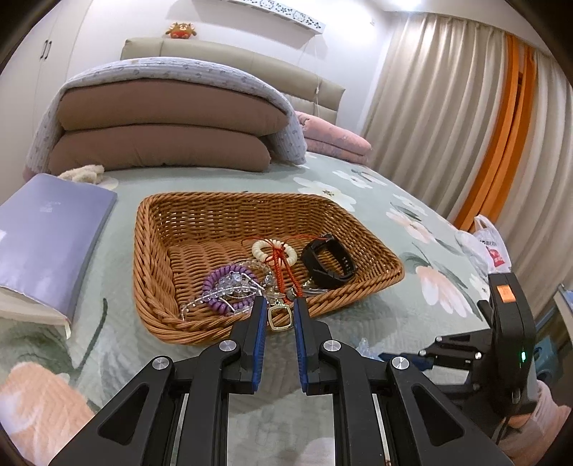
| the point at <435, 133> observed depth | 138.2 centimetres. |
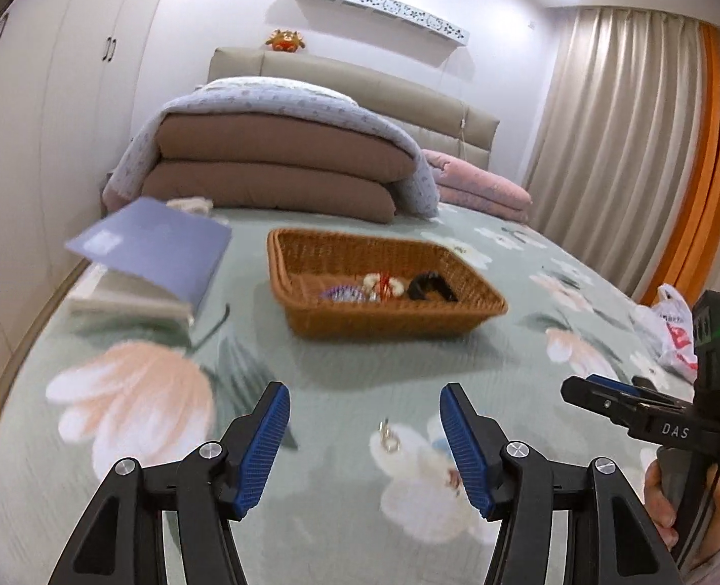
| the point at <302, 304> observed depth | 27.4 centimetres. |
